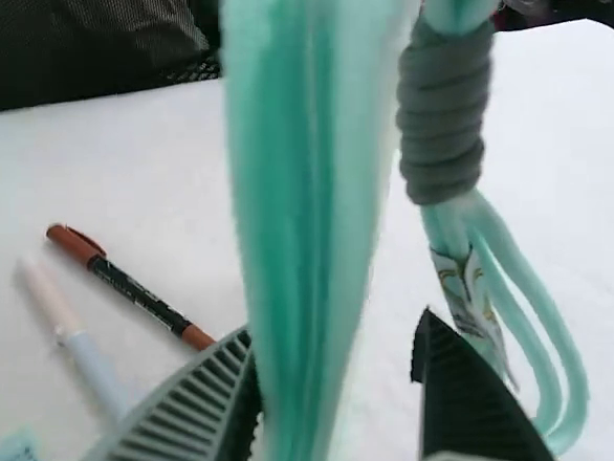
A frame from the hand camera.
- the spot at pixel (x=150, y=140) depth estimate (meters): 0.41
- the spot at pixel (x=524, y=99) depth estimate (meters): 0.45
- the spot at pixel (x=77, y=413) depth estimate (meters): 0.25
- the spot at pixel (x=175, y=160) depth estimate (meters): 0.39
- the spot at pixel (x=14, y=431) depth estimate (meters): 0.24
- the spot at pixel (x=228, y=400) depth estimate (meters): 0.10
